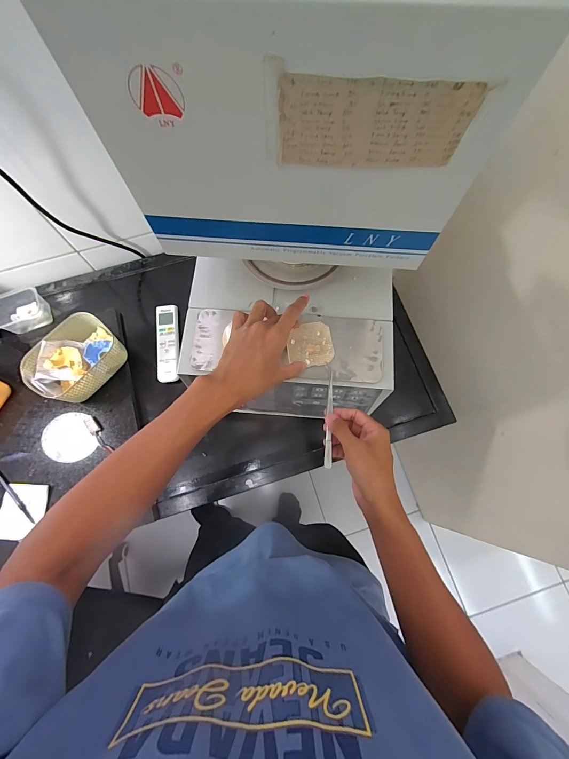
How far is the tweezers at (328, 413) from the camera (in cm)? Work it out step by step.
Edge pixels: (330, 369), (328, 469)
Physical span across the line of sight ≈ 13.8 cm
Apparent span = √((330 − 328)² + (469 − 369)²) = 100 px
Focal length ≈ 320 px
Depth = focal length × physical span ÷ apparent span = 320 × 13.8 ÷ 100 = 44.2 cm
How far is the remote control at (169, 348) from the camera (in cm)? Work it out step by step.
Edge pixels: (167, 305), (167, 383)
Physical span across the line of sight ≈ 17.6 cm
Apparent span = 383 − 305 = 78 px
Depth = focal length × physical span ÷ apparent span = 320 × 17.6 ÷ 78 = 72.2 cm
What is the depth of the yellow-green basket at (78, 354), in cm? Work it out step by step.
Edge pixels: (35, 393), (109, 328)
Physical span across the line of sight ≈ 20.2 cm
Apparent span = √((109 − 35)² + (393 − 328)²) = 98 px
Depth = focal length × physical span ÷ apparent span = 320 × 20.2 ÷ 98 = 66.0 cm
